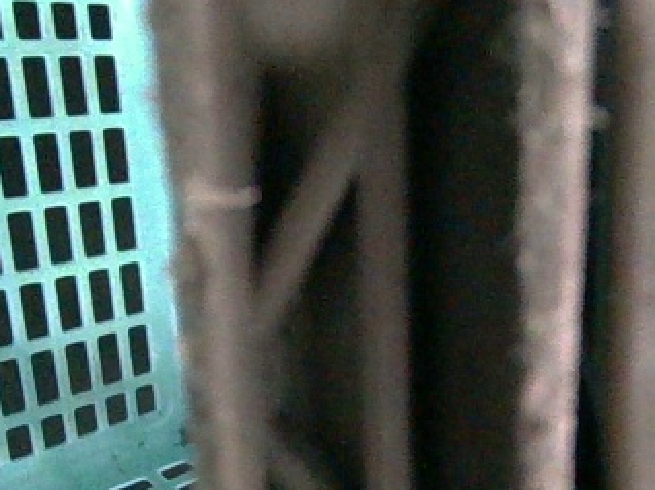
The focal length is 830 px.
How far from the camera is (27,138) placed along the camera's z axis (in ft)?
1.00

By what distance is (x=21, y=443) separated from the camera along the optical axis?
0.32m

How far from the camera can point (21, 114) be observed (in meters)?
0.30

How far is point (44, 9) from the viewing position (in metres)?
0.30

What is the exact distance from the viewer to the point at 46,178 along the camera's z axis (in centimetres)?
31.2

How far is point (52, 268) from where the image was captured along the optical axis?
1.041 feet
